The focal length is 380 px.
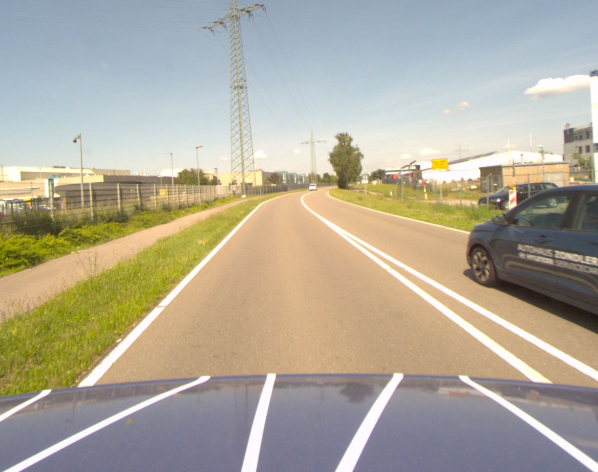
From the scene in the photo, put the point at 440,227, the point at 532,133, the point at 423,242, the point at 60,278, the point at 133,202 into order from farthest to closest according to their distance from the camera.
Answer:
the point at 532,133 → the point at 133,202 → the point at 440,227 → the point at 423,242 → the point at 60,278

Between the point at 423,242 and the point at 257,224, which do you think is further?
the point at 257,224

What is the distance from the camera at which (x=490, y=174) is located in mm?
46952

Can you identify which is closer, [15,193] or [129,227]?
[15,193]

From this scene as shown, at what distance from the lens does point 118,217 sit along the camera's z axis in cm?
1569

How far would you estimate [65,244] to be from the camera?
10794 millimetres

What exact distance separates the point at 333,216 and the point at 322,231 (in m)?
5.58

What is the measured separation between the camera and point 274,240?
1133 centimetres

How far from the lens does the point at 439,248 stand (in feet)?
31.2

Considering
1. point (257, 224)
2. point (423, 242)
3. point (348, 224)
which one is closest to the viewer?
point (423, 242)

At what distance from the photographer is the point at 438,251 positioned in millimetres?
9120

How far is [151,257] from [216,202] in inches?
1205

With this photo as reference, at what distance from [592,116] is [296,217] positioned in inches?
489

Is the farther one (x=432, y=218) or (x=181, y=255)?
(x=432, y=218)

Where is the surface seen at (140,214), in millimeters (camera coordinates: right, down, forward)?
(-7374, -1025, 16773)

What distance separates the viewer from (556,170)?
138ft

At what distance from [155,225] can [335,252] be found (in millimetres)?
11352

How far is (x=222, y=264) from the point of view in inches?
327

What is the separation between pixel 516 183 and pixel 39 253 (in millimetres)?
45535

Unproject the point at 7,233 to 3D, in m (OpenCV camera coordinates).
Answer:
(-8.00, -0.07, 9.74)

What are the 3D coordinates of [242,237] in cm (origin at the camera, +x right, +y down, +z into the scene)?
(-192, 2, 1220)

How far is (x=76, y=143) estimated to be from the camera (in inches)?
688

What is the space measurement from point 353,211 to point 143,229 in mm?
11736
